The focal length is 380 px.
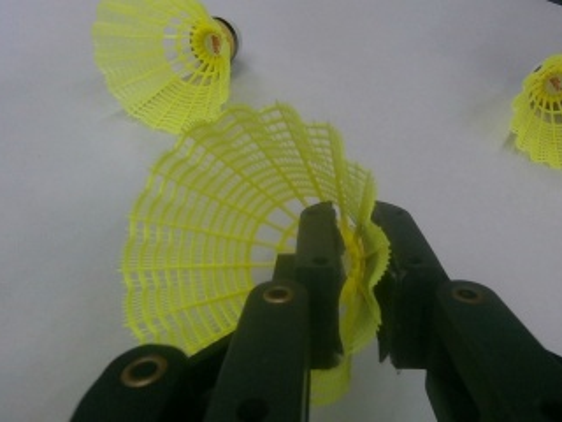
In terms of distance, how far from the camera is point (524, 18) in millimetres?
323

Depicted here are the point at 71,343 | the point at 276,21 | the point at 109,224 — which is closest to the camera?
the point at 71,343

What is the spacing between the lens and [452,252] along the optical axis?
6.14 inches

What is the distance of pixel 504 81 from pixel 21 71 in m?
0.295

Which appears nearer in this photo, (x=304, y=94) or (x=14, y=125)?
(x=14, y=125)

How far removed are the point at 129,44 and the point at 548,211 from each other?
0.219 metres

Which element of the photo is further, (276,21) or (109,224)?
(276,21)

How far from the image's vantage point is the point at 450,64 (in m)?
0.258

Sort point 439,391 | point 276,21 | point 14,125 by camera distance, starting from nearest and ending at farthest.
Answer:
point 439,391, point 14,125, point 276,21

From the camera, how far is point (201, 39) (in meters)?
0.201

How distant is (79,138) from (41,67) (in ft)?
0.217

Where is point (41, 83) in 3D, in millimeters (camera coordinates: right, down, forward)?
(-125, -67, 209)

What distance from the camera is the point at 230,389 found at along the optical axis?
0.051m

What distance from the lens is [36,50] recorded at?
22.8 cm

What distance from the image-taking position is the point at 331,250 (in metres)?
0.080

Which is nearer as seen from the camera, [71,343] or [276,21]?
[71,343]

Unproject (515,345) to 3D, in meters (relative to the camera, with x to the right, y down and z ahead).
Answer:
(0.034, 0.020, 0.053)

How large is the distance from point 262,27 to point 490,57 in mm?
169

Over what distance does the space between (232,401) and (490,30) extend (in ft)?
1.157

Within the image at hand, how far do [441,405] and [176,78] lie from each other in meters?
0.189

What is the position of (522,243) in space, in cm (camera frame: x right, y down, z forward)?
(10.8, 1.5, 16.2)

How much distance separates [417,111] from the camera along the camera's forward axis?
0.218 m

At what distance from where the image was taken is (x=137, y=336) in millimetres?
111
